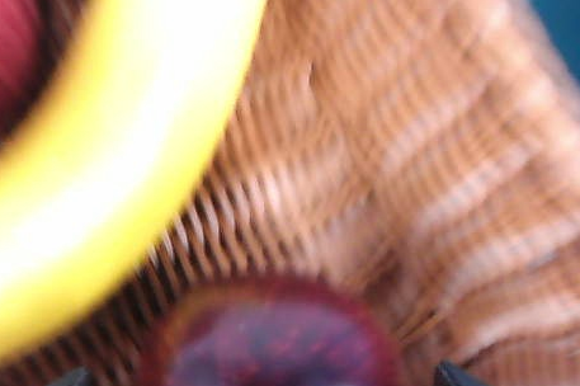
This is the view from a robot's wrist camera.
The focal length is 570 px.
If the robot was trying to centre the basket at (458, 192), did its aim overshoot to the left?
Answer: yes
If the wrist camera were remounted upside down, on which side of the gripper would the yellow banana at (64, 192) show up in its photos, left or right?
Answer: right
Once the photo is flipped top to bottom, which side of the frame holds the yellow banana at (64, 192), left or right?
Answer: left
